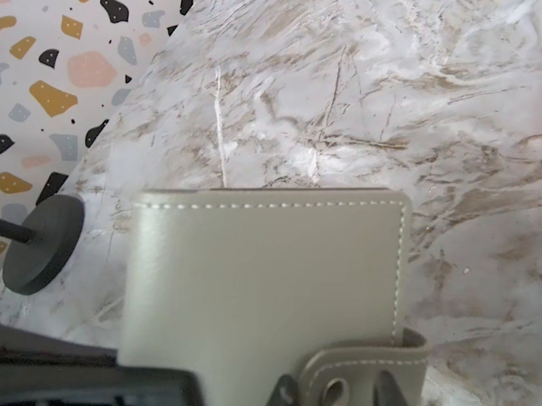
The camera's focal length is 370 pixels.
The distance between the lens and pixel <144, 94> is 540 millimeters.
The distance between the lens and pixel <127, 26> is 607 millimeters.
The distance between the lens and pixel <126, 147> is 504 millimeters.
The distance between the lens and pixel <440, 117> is 262 millimeters.
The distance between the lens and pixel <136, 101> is 541 millimeters.
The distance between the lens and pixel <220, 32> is 501 millimeters.
